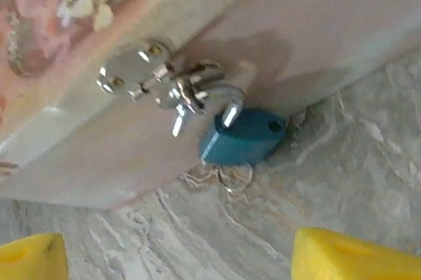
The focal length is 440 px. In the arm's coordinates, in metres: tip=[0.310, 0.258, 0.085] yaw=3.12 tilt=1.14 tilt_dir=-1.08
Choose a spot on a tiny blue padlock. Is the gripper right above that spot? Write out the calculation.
Tiny blue padlock: at (244, 137)
Spot straight below the gripper: (340, 265)
Error right in the image ≈ -0.010 m
Error up in the image ≈ 0.039 m
Image right, in the arm's axes = (cos(yaw), sin(yaw)) = (cos(3.12), sin(3.12)) = (-1.000, 0.022)
Image up, in the arm's axes = (-sin(yaw), cos(yaw)) = (-0.022, -1.000)
Move = error right × image right + error up × image up = -0.010 × (-1.000, 0.022) + 0.039 × (-0.022, -1.000) = (0.009, -0.039) m
New position = tip + move = (0.310, 0.258) + (0.009, -0.039) = (0.319, 0.219) m
Length of the move = √(0.009² + (-0.039)²) = 0.040 m
Lined up (within 0.02 m)? 0.040 ≥ 0.02, so no
